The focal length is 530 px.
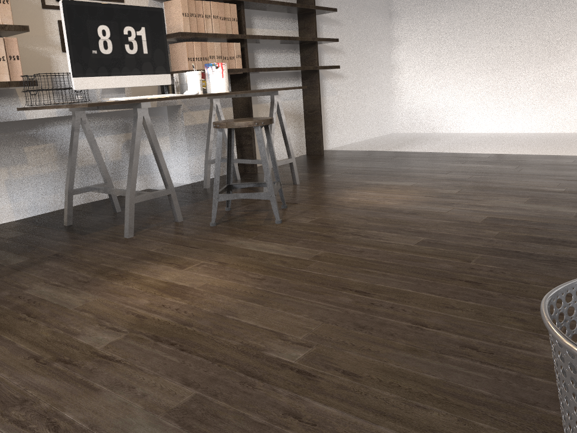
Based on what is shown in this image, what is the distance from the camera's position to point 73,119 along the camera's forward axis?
2904 mm

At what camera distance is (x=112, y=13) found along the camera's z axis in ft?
9.16

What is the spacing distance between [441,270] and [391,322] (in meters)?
0.45

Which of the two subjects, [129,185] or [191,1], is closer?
[129,185]

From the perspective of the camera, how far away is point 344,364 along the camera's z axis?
4.32 ft

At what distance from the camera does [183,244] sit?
242cm

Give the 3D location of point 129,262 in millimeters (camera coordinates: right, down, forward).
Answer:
(-664, 190, 2219)

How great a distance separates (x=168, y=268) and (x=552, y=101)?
4767 millimetres

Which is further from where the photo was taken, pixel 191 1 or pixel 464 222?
pixel 191 1

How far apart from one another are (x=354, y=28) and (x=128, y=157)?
3085 mm

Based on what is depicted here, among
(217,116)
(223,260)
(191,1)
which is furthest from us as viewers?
(217,116)

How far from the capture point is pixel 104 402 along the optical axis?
1231mm

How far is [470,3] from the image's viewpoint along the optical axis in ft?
18.4

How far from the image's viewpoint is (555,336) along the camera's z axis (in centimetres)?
63

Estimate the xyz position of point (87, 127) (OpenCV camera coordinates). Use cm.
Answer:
(-114, -50, 295)

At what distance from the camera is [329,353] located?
1.37 meters

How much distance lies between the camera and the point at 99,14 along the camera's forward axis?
8.98 feet

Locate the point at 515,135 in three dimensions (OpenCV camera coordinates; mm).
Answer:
(2344, -835, 5426)

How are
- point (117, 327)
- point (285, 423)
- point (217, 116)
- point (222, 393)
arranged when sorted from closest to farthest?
point (285, 423) → point (222, 393) → point (117, 327) → point (217, 116)

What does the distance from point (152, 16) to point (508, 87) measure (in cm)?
408

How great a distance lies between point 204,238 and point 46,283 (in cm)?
72

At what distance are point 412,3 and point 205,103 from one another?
3.28 m

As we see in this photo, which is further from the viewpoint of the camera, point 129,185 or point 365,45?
point 365,45
